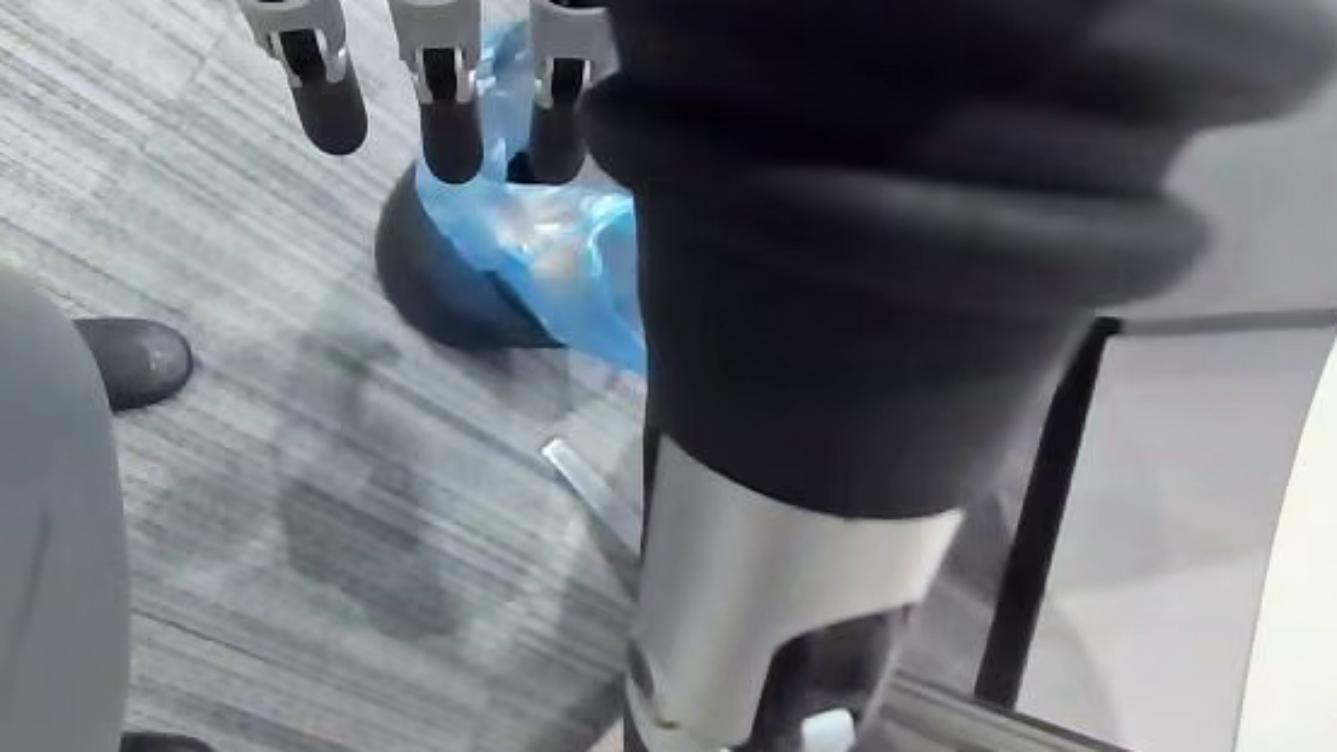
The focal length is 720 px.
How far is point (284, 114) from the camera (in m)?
0.584
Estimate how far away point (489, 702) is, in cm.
62.8
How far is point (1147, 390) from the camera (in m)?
0.920
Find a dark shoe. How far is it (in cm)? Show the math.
Pixel: (146, 363)
Opposite edges: (125, 319), (160, 399)
Size in pixels = √((160 − 125)² + (399 − 319)²) = 87 px
Physical size ≈ 6.1 cm
Distance = focal length × physical size / size in pixels = 720 × 6.1 / 87 = 50.5 cm
